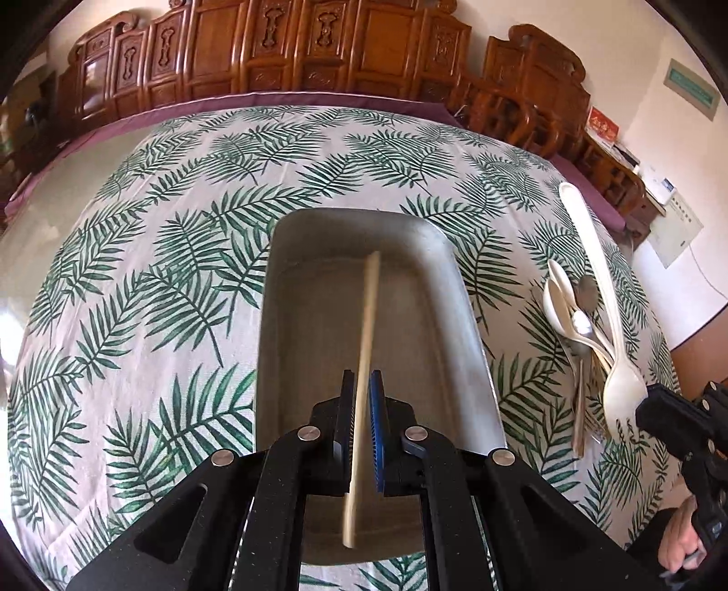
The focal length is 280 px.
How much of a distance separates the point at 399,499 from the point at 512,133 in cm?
87.4

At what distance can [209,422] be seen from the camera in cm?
14.6

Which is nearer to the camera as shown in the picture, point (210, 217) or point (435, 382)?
point (435, 382)

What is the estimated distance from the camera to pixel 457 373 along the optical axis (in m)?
0.177

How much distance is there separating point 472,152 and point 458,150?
0.107 feet

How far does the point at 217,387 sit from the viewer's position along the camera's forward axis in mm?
159

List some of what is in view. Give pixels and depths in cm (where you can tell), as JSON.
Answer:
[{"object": "pale chopstick", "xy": [369, 309], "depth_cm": 20.4}, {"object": "palm-leaf tablecloth", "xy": [182, 273], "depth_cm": 19.9}, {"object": "fork", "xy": [624, 388]}, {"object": "long grey tray", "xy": [410, 318], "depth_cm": 20.9}]

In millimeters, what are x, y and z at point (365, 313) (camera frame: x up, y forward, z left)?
(-3, 202, -1)

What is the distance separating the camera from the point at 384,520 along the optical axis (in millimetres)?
132

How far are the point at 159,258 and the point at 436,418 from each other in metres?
0.264

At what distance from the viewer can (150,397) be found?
143 mm

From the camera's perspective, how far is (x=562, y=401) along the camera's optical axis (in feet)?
0.633

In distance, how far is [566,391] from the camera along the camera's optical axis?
19.9 cm

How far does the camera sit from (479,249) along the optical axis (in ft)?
0.892

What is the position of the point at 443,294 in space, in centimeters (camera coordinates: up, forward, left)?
(1.1, 19.7, -5.8)

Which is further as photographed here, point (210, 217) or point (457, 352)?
point (210, 217)

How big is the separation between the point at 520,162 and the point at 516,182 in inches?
5.39

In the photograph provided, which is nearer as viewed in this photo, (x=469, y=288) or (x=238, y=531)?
(x=238, y=531)
